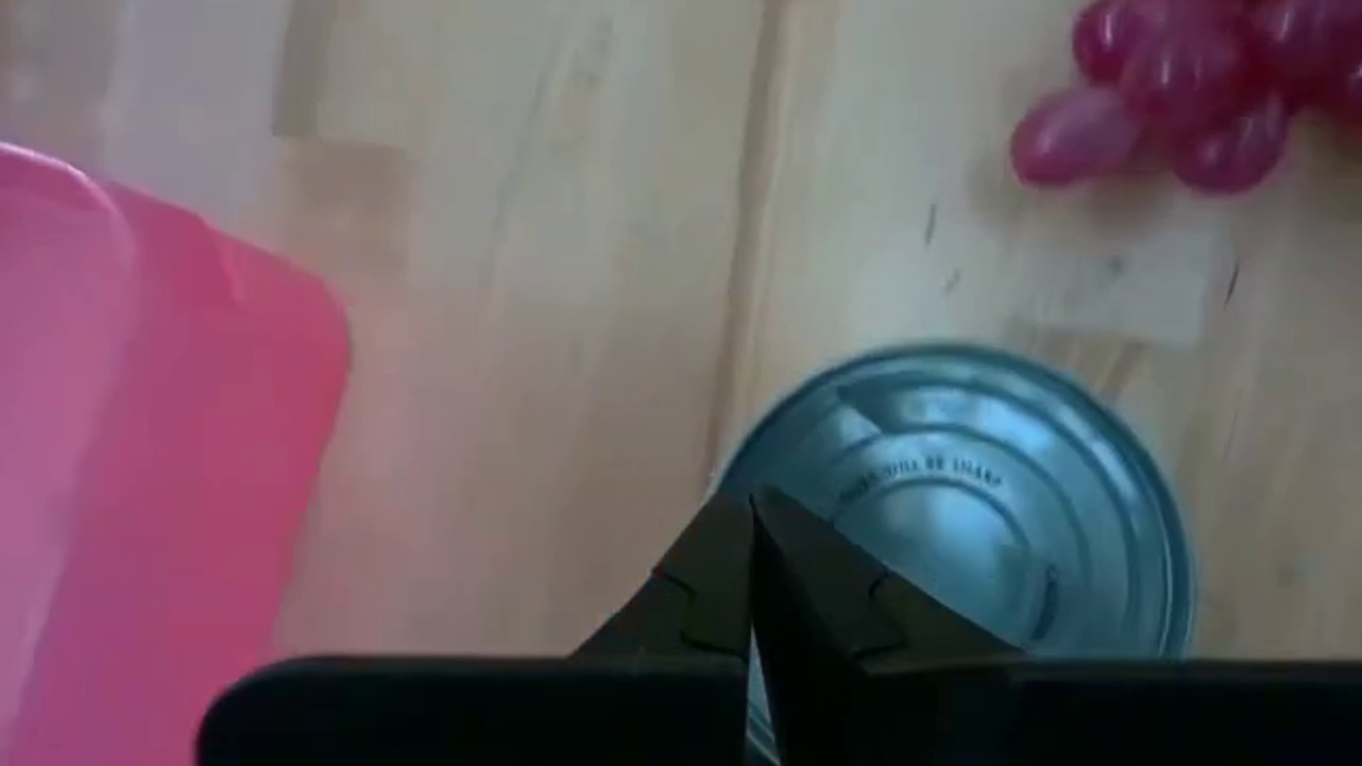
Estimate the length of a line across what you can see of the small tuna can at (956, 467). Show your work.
Actual span ≈ 7.3 cm
Endpoints: (803, 387), (1193, 592)
Span in pixels = √((1193 - 803)² + (592 - 387)²) = 441 px
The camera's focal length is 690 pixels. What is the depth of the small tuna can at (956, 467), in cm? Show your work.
Distance from the camera = focal length · actual span / span in pixels = 690 · 7.3 / 441 = 11.4 cm
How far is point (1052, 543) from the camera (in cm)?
11.9
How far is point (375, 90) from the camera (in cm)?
16.5
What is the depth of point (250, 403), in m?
0.133
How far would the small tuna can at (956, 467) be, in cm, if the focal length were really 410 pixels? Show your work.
Distance from the camera = focal length · actual span / span in pixels = 410 · 7.3 / 441 = 6.8 cm
